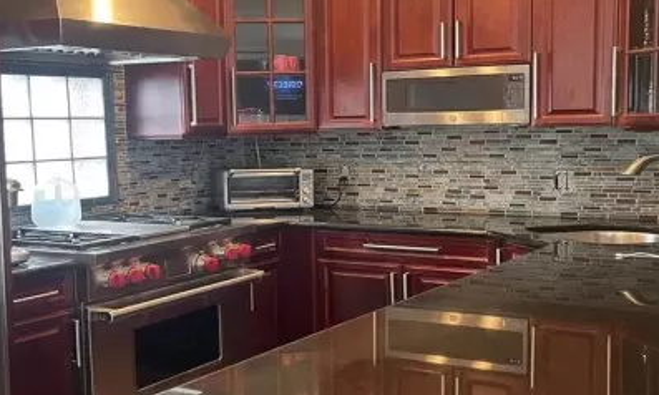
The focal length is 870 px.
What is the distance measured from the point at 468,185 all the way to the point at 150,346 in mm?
1825

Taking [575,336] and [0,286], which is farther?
[0,286]

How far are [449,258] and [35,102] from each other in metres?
1.87

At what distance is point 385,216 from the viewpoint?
4.18 metres

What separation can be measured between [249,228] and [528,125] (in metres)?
1.29

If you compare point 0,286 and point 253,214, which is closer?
point 0,286

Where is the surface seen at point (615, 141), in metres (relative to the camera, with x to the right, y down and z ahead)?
(1.24, -0.24, 4.00)

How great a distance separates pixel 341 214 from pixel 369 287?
486 millimetres

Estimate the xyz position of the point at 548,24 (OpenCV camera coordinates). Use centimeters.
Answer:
(91, -73, 377)

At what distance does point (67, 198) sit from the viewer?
142 inches

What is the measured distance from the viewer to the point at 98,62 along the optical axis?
12.3 ft

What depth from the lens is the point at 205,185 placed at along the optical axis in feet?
14.7

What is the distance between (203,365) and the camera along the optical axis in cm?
353

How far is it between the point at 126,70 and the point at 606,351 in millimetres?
2912

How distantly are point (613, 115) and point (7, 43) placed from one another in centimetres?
238

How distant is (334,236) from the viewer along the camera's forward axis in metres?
3.97

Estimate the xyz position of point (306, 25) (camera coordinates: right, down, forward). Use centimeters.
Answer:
(-12, -82, 417)

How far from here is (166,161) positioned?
168 inches

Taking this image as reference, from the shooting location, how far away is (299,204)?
438 cm

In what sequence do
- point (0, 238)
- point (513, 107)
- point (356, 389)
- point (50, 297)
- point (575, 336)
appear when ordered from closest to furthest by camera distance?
point (356, 389) → point (575, 336) → point (0, 238) → point (50, 297) → point (513, 107)

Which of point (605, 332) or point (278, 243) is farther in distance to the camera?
point (278, 243)

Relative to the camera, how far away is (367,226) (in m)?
3.85

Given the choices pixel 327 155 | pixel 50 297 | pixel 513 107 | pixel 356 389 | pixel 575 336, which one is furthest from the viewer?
pixel 327 155
